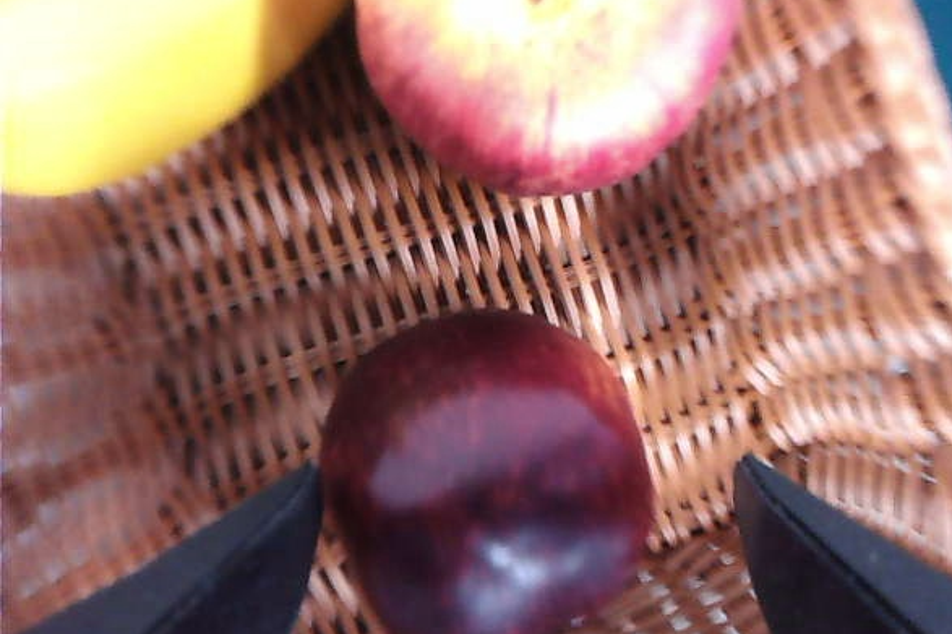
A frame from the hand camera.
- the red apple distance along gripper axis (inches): 0.8
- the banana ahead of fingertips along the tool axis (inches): 1.0
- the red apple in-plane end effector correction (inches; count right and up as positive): [0.0, 2.7]
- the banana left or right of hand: left
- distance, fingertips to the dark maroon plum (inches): 0.4
